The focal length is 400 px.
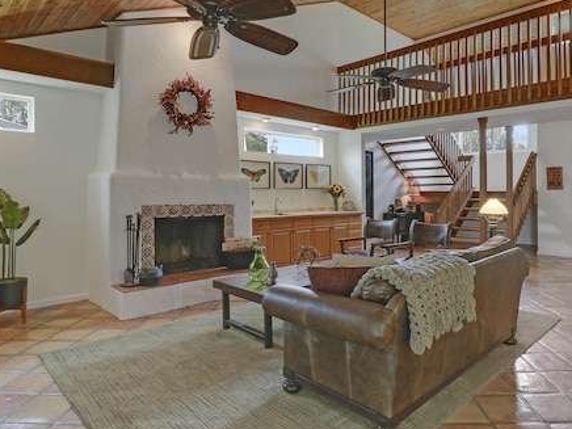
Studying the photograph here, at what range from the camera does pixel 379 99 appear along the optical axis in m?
4.69

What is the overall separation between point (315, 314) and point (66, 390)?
177 cm

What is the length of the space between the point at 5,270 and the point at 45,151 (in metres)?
1.36

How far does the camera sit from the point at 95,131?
5.12 m

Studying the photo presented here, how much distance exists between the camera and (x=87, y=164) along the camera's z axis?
5.09 meters

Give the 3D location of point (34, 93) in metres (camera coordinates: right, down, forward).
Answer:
(-2.80, -1.37, 4.71)

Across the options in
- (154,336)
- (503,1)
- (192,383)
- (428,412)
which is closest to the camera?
(428,412)

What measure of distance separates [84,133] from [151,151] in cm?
96

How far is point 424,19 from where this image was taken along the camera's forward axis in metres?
7.53

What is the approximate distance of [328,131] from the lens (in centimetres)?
811

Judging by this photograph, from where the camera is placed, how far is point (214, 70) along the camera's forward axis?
5228 millimetres

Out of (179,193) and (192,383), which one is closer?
(192,383)

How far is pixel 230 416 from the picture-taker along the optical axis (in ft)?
7.93

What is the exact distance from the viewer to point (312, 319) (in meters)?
2.29

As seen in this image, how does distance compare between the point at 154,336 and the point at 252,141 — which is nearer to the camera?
the point at 154,336

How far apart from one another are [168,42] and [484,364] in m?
4.70

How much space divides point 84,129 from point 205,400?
12.5ft

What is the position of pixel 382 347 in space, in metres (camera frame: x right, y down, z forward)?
(0.47, 0.63, 1.94)

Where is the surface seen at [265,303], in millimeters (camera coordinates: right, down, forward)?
(-120, 567, 2632)

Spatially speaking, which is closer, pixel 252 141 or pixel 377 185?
pixel 252 141

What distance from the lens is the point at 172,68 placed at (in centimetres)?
488

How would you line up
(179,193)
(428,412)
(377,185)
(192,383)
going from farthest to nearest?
(377,185) > (179,193) > (192,383) > (428,412)

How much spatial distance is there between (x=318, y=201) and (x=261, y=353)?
494 centimetres
